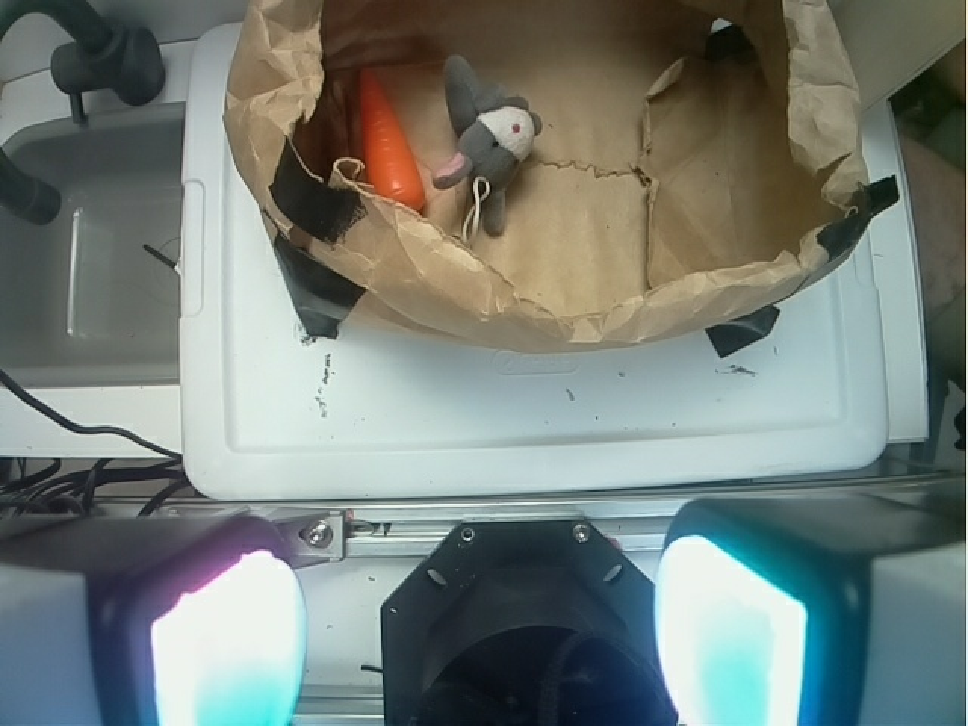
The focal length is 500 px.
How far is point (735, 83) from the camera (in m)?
0.28
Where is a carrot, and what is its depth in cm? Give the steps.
Location: (389, 139)
Opposite edges: (362, 149), (404, 135)
Span in pixels = √((404 − 362)² + (149 − 135)²) = 44 px
Actual span ≈ 2.4 cm
Distance from the camera = focal length × actual span / span in pixels = 500 × 2.4 / 44 = 27.3 cm
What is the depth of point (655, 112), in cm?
28.1
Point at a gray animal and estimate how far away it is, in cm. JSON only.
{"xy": [490, 126], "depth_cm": 24.6}
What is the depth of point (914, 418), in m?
0.28
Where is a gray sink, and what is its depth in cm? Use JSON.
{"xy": [93, 257], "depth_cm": 36.4}
